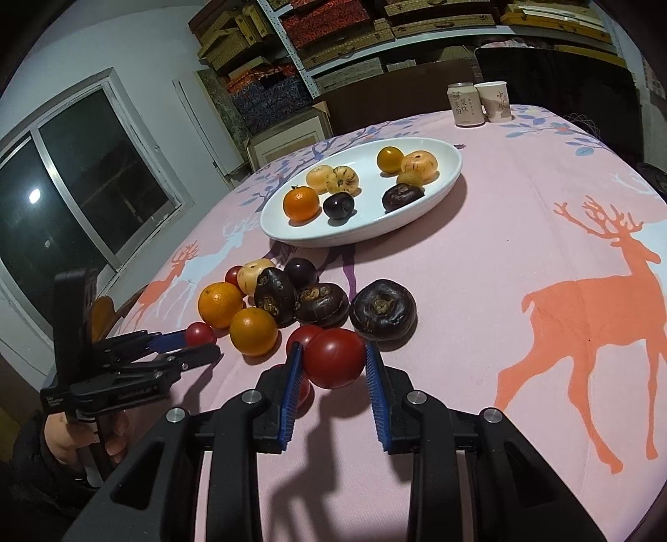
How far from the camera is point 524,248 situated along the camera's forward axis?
0.160 metres

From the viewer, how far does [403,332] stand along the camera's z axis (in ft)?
0.490

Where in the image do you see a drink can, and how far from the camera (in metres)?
(465, 104), 0.356 metres

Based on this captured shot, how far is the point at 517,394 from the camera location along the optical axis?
10.1cm

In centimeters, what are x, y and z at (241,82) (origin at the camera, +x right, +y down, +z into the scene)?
(-65.1, -139.6, 127.9)

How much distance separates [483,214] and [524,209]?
0.044 meters

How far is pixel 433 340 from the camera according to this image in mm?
148

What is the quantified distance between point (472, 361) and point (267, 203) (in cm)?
31.2

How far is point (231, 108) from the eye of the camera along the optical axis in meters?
1.411

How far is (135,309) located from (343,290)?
1.376 feet

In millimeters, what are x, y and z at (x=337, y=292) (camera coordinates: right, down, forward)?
(1, 6, 188)

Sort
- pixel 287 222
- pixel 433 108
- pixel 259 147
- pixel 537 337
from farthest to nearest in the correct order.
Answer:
1. pixel 259 147
2. pixel 433 108
3. pixel 287 222
4. pixel 537 337

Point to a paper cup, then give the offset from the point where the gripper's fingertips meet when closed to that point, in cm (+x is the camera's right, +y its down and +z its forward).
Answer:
[496, 101], offset (31.1, -39.1, 19.8)

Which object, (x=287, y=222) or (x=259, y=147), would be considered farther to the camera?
(x=259, y=147)

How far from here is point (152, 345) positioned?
20.6 centimetres

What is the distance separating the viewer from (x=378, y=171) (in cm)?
34.4

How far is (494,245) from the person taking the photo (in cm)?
17.6

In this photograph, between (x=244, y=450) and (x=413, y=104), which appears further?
(x=413, y=104)

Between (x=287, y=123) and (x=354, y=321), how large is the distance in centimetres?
158.4
